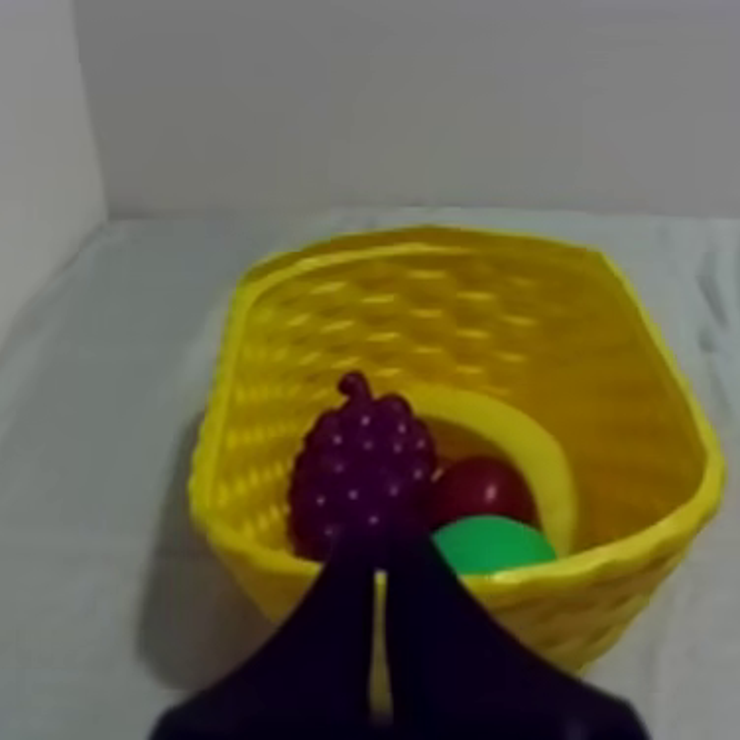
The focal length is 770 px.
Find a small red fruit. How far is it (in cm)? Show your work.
Location: (487, 491)
Endpoints: (431, 490), (530, 490)
Size in the image = 530 − 431 = 99 px
True size ≈ 4.5 cm
Depth = focal length × true size ÷ size in the image = 770 × 4.5 ÷ 99 = 35.0 cm
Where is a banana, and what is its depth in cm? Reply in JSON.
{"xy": [538, 443], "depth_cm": 38.0}
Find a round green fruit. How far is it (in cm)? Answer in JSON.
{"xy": [496, 546], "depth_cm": 28.1}
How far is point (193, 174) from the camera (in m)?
0.728
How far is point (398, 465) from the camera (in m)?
0.343
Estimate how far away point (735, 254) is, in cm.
58.3
